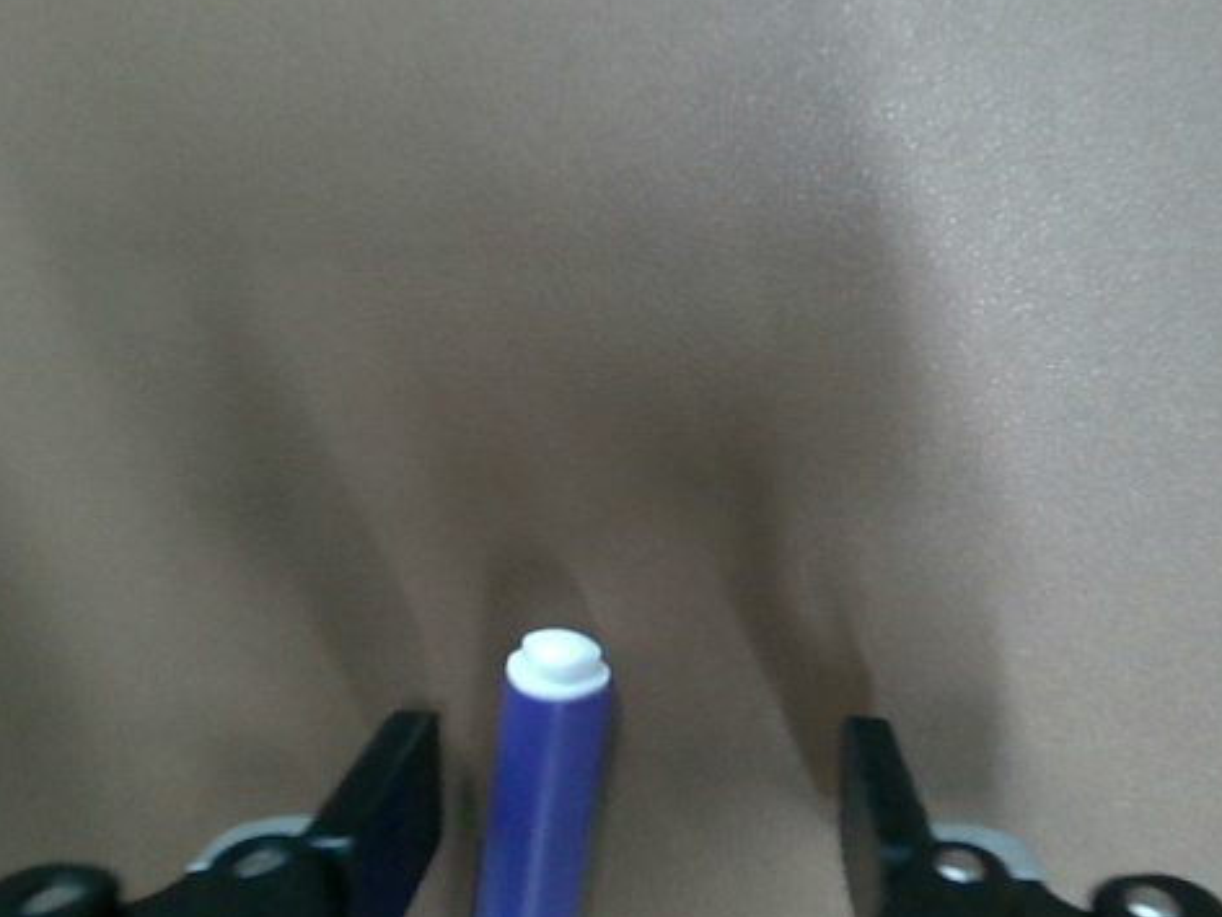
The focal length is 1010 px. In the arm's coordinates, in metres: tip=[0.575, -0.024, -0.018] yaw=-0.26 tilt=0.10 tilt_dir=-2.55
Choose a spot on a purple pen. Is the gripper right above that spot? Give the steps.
Purple pen: pixel (552, 721)
Spot straight below the gripper: (638, 763)
Offset right in the picture ≈ -0.009 m
Offset up in the picture ≈ 0.016 m
Picture right, in the arm's axes = (cos(yaw), sin(yaw)) = (cos(-0.26), sin(-0.26)) = (0.966, -0.257)
Picture up, in the arm's axes = (-sin(yaw), cos(yaw)) = (0.257, 0.966)
Move = offset right · picture right + offset up · picture up = -0.009 · (0.966, -0.257) + 0.016 · (0.257, 0.966) = (-0.005, 0.018) m
Goal = tip + move = (0.575, -0.024) + (-0.005, 0.018) = (0.570, -0.006) m
Distance to move = √((-0.005)² + 0.018²) = 0.019 m
Lined up (within 0.02 m)? 0.019 < 0.02, so yes
